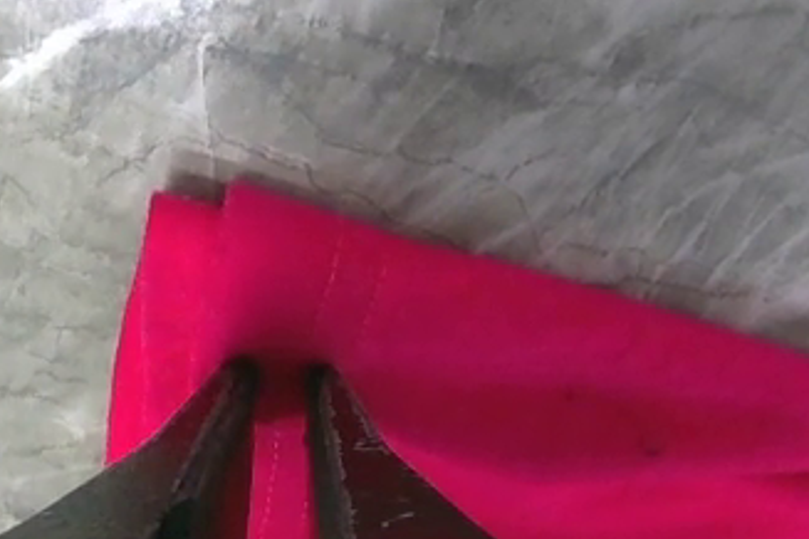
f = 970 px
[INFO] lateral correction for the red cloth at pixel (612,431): 5.2 cm right.
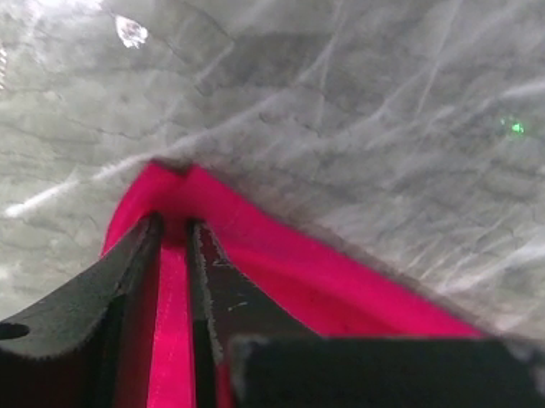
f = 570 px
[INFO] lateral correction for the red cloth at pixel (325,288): 4.4 cm right.
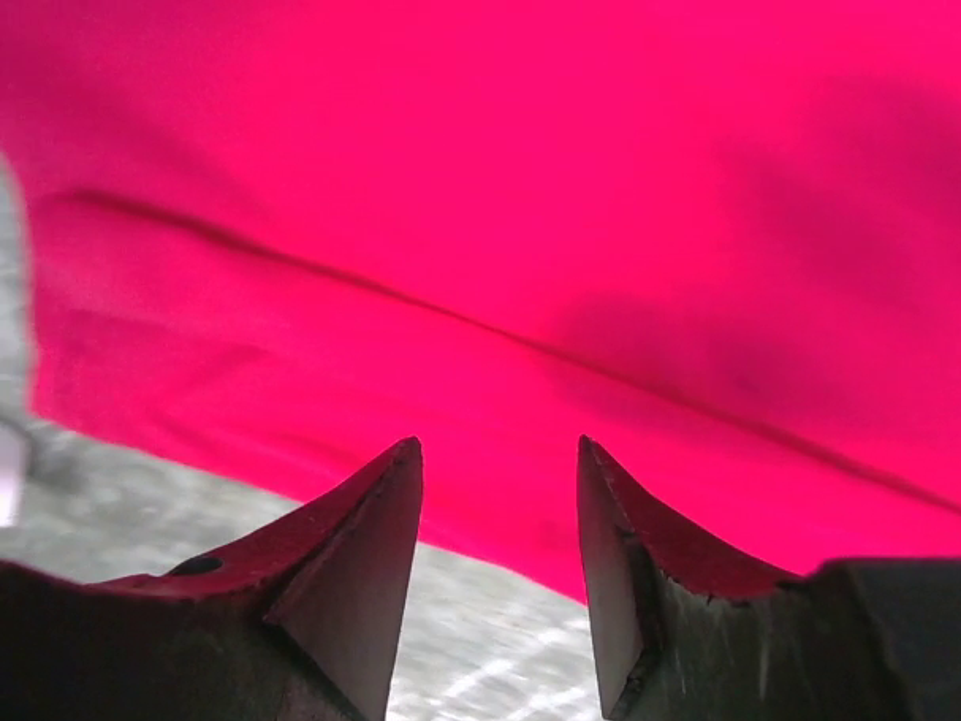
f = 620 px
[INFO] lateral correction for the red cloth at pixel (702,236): 5.5 cm right.
